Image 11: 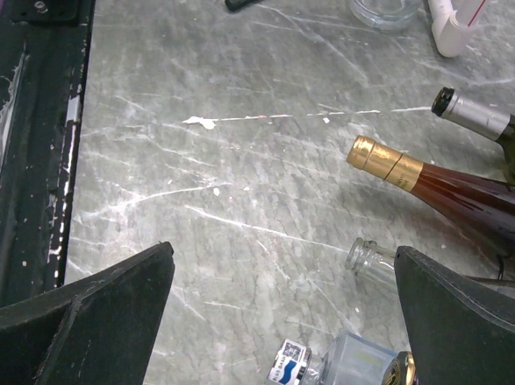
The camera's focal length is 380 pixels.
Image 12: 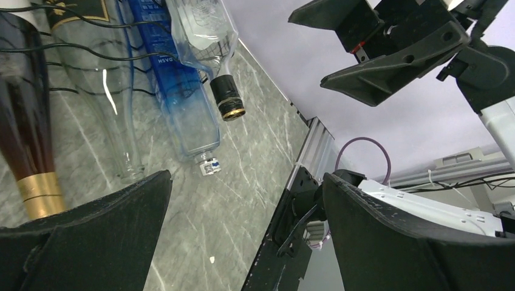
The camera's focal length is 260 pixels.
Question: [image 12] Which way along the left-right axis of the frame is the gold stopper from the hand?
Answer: left

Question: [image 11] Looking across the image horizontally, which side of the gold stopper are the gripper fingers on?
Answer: left

